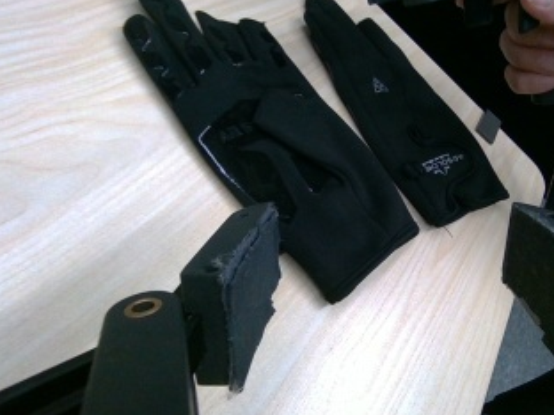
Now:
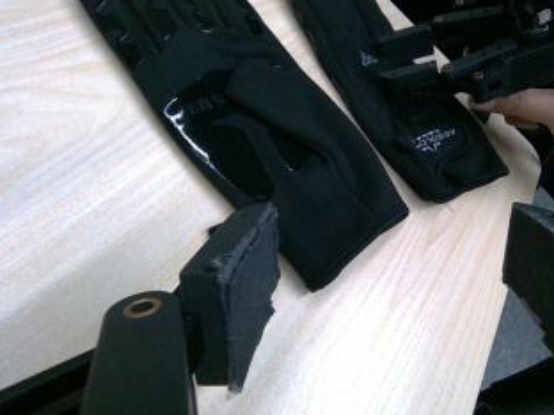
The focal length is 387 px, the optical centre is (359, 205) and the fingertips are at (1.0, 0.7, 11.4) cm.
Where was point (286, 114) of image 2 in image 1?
[307, 140]
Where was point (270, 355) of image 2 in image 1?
[293, 361]
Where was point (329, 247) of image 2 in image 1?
[346, 263]
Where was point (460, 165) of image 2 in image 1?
[467, 188]
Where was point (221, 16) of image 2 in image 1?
[248, 51]
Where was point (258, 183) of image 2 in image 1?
[282, 204]
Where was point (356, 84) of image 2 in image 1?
[370, 110]
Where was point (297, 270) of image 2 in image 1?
[318, 284]
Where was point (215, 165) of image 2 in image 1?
[244, 188]
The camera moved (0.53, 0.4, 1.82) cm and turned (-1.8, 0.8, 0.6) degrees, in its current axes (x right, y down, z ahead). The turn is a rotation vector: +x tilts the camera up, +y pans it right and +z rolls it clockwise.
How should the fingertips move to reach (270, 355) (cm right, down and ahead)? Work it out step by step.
In image 1: (293, 361)
Lens distortion: small
With the camera's turn undone = (293, 361) rotated by (1.8, -0.8, -0.6) degrees = (290, 348)
Disparity in x = 290 - 270 = 20 px
Pixels from centre = 290 - 359 = -69 px
Depth = (focal length * move right - pixels from centre * move ahead) / disparity = (387 * 0.53 - (-69) * 1.82) / 20 = (205.11 - (-125.58)) / 20 = 330.69 / 20 = 16.5 cm
Right of the camera = (x - centre x) * depth / focal length = (270 - 359) * 16.5 / 387 = -3.8 cm
Down from the camera = (y - centre y) * depth / focal length = (355 - 205) * 16.5 / 387 = 6.4 cm
From the fingertips = (right, down, depth) - fingertips = (-3.8, 6.4, 16.5) - (1.0, 0.7, 11.4) = (-4.8, 5.7, 5.1) cm
If I closed now, would that point be between the fingertips? no
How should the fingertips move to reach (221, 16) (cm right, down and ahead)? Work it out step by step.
In image 1: (248, 51)
Lens distortion: small
With the camera's turn undone = (248, 51) rotated by (1.8, -0.8, -0.6) degrees = (239, 37)
Disparity in y = 37 - 16 = 21 px
Pixels from centre = 37 - 205 = -168 px
Depth = (focal length * move down - pixels from centre * move ahead) / disparity = (387 * 0.4 - (-168) * 1.82) / 21 = (154.8 - (-305.76)) / 21 = 460.56 / 21 = 21.9 cm
Right of the camera ≈ -7.9 cm
Down from the camera ≈ -10.9 cm
From the fingertips = (right, down, depth) - fingertips = (-7.9, -10.9, 21.9) - (1.0, 0.7, 11.4) = (-8.9, -11.6, 10.5) cm
If I closed now, would that point be between the fingertips? no
